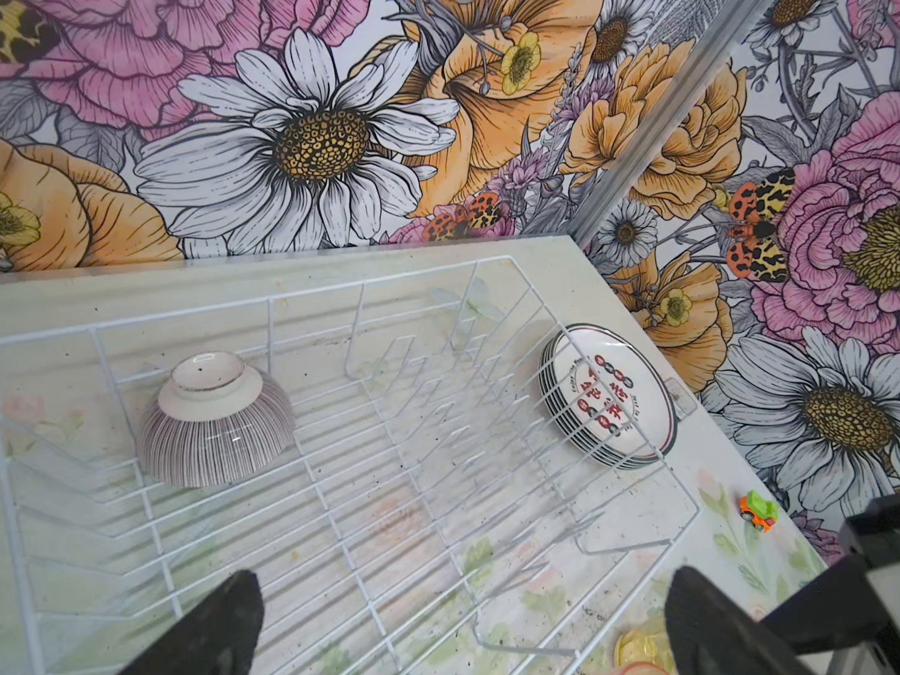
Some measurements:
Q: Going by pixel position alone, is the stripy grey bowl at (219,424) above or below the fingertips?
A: Above.
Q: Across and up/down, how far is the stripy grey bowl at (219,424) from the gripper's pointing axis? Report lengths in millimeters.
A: Left 176 mm, down 88 mm.
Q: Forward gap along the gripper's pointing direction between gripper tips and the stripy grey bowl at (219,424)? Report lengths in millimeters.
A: 191 mm.
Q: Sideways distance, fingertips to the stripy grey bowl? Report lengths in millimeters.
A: Left 176 mm.
